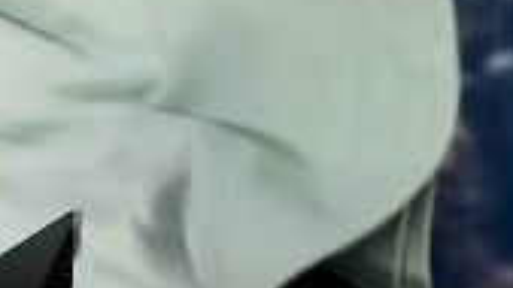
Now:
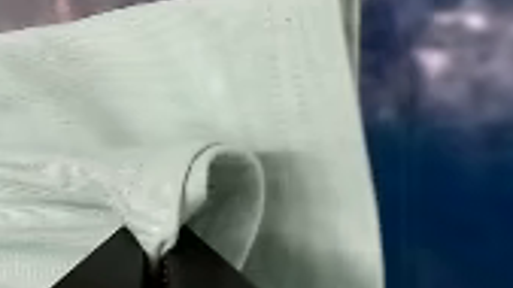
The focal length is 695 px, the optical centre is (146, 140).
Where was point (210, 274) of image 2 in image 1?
on the gripper
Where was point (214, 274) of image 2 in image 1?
on the gripper
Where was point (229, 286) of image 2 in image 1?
on the gripper
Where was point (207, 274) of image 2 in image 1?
on the gripper
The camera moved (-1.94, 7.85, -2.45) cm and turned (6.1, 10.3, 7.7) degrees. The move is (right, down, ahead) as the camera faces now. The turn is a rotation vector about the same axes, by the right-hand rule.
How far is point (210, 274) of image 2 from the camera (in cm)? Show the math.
In image 1: it moves with the camera, so can't triangulate
Estimated depth ≈ 15.1 cm
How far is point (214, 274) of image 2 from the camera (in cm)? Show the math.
In image 1: it moves with the camera, so can't triangulate
Estimated depth ≈ 15.1 cm
